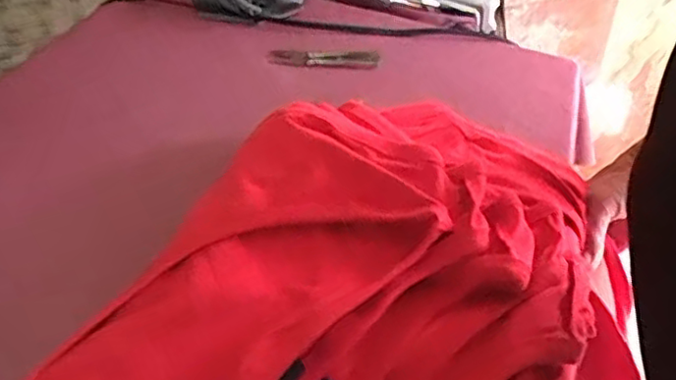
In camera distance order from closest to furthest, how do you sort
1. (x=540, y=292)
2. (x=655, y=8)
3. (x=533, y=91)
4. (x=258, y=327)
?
(x=258, y=327) → (x=540, y=292) → (x=533, y=91) → (x=655, y=8)

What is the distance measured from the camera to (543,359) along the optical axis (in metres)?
0.369

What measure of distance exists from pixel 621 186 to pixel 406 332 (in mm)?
239

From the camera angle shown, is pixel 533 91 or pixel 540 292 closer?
pixel 540 292

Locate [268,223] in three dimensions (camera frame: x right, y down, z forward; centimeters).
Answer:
(-4.0, 1.9, 39.4)

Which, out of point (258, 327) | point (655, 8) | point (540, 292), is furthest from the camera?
point (655, 8)

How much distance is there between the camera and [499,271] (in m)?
0.381

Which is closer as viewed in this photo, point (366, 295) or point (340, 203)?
point (366, 295)

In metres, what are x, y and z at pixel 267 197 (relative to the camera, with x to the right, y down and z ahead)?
(-0.042, 0.005, 0.406)

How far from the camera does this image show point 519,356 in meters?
0.362

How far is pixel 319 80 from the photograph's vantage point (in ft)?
1.973

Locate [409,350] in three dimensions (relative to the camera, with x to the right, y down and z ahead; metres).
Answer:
(0.039, 0.086, 0.362)

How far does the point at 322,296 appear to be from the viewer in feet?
1.189

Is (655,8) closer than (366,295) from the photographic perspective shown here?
No

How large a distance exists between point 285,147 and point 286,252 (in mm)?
82

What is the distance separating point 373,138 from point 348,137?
0.019m

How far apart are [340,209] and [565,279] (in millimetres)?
141

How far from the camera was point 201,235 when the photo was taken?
387 millimetres

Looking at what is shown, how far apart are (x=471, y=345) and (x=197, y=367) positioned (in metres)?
0.146

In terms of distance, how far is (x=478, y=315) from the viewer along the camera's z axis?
37.7cm

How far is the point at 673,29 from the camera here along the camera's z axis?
3.223ft

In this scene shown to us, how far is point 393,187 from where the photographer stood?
1.369 ft

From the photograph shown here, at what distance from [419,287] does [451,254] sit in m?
0.027
